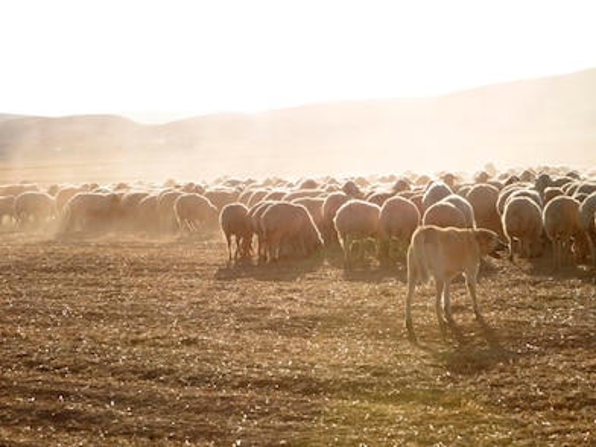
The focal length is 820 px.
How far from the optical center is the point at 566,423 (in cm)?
773

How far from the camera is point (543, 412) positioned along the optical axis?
8.07 meters

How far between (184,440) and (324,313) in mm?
5647

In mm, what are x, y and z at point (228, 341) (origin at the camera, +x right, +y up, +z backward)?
(-955, -1634, -11497)

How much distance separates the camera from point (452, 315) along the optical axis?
1238cm

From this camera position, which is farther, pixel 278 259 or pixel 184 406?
pixel 278 259

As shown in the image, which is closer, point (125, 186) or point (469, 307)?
point (469, 307)

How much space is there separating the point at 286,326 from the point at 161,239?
15744 mm

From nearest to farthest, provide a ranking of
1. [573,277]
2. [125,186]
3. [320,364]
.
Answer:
[320,364]
[573,277]
[125,186]

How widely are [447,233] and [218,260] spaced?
10.1 m

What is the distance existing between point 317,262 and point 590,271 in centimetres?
656

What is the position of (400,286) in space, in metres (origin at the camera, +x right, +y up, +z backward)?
(1.97, -1.21, -15.75)

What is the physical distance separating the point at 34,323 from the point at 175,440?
6.18 m

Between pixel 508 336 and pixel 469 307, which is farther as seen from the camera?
pixel 469 307

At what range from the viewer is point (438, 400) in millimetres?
8605

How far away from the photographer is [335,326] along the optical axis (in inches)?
486

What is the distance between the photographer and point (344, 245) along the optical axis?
19.5 metres

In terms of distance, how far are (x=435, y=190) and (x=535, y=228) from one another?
4108 millimetres

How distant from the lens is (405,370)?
9.70 m

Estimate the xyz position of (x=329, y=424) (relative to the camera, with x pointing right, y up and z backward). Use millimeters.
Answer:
(303, -1953, -7987)

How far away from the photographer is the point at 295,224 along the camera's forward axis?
20.2 m

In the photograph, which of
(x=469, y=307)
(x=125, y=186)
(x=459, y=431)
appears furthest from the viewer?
(x=125, y=186)

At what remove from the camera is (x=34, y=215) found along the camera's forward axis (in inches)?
1485
